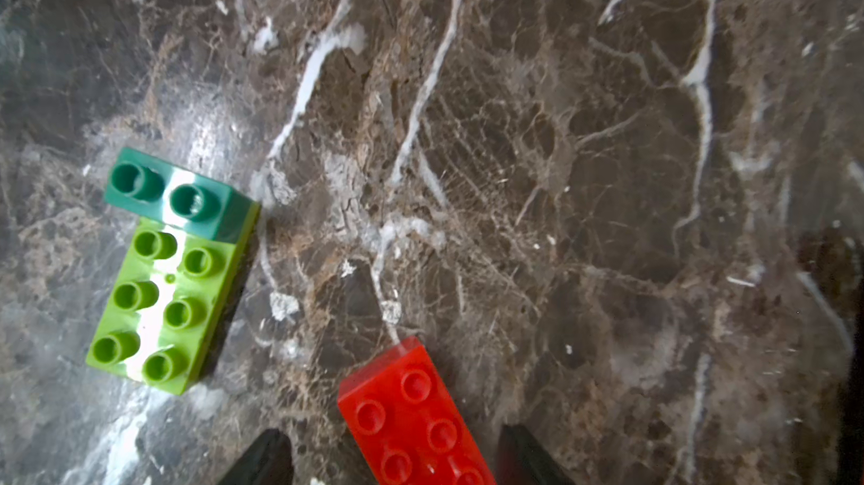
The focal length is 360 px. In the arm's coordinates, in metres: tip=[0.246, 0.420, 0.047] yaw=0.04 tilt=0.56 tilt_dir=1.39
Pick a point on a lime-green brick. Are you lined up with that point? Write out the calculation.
Lime-green brick: pixel (162, 306)
Spot straight below the gripper: (390, 425)
Gap right in the image ≈ -0.074 m
Gap up in the image ≈ 0.032 m
Image right, in the arm's axes = (cos(yaw), sin(yaw)) = (cos(0.04), sin(0.04)) = (0.999, 0.040)
Image up, in the arm's axes = (-sin(yaw), cos(yaw)) = (-0.040, 0.999)
Move = gap right × image right + gap up × image up = -0.074 × (0.999, 0.040) + 0.032 × (-0.040, 0.999) = (-0.075, 0.029) m
Target = tip + move = (0.246, 0.420) + (-0.075, 0.029) = (0.171, 0.449) m
Length of the move = √((-0.075)² + 0.029²) = 0.080 m
Lined up (within 0.02 m)? 0.080 ≥ 0.02, so no
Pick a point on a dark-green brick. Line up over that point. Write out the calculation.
Dark-green brick: pixel (172, 196)
Spot straight below the gripper: (390, 425)
Gap right in the image ≈ -0.063 m
Gap up in the image ≈ 0.062 m
Image right, in the arm's axes = (cos(yaw), sin(yaw)) = (cos(0.04), sin(0.04)) = (0.999, 0.040)
Image up, in the arm's axes = (-sin(yaw), cos(yaw)) = (-0.040, 0.999)
Move = gap right × image right + gap up × image up = -0.063 × (0.999, 0.040) + 0.062 × (-0.040, 0.999) = (-0.065, 0.059) m
Target = tip + move = (0.246, 0.420) + (-0.065, 0.059) = (0.181, 0.479) m
Length of the move = √((-0.065)² + 0.059²) = 0.088 m
Already lined up (within 0.02 m)? 0.088 ≥ 0.02, so no
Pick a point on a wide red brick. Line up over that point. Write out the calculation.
Wide red brick: pixel (422, 454)
Spot straight below the gripper: (390, 425)
Gap right in the image ≈ 0.010 m
Gap up in the image ≈ -0.008 m
Image right, in the arm's axes = (cos(yaw), sin(yaw)) = (cos(0.04), sin(0.04)) = (0.999, 0.040)
Image up, in the arm's axes = (-sin(yaw), cos(yaw)) = (-0.040, 0.999)
Move = gap right × image right + gap up × image up = 0.010 × (0.999, 0.040) + (-0.008) × (-0.040, 0.999) = (0.010, -0.008) m
Target = tip + move = (0.246, 0.420) + (0.010, -0.008) = (0.256, 0.412) m
Length of the move = √(0.010² + (-0.008)²) = 0.013 m
Already lined up (within 0.02 m)? 0.013 < 0.02, so yes
